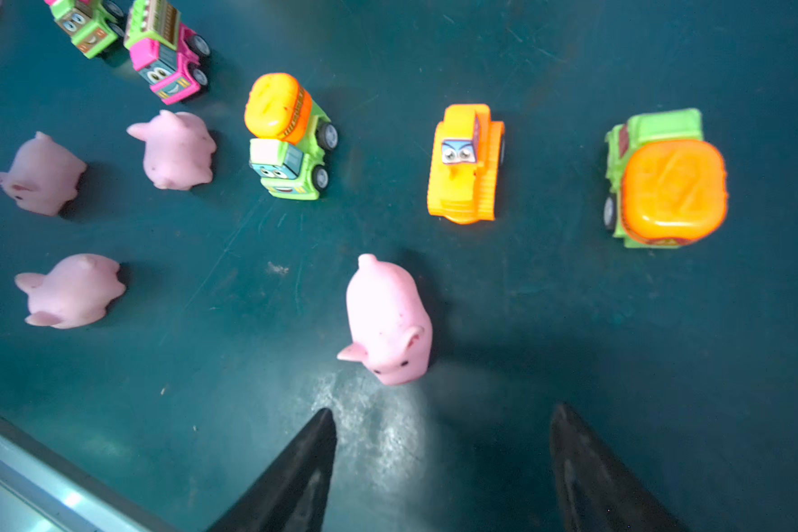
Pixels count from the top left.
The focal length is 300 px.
Would a rightward sideways sweep of the gripper, in the camera's view, be the direction that could clip the green-and-orange truck? Yes.
If you extend the line from the green-and-orange truck through the pink pig beyond the pink pig, does it keep heading left or right horizontally? Left.
Suppose a haze effect is added that grows stronger toward the top of the picture; which of the green-and-orange truck or the pink pig looks hazier? The green-and-orange truck.
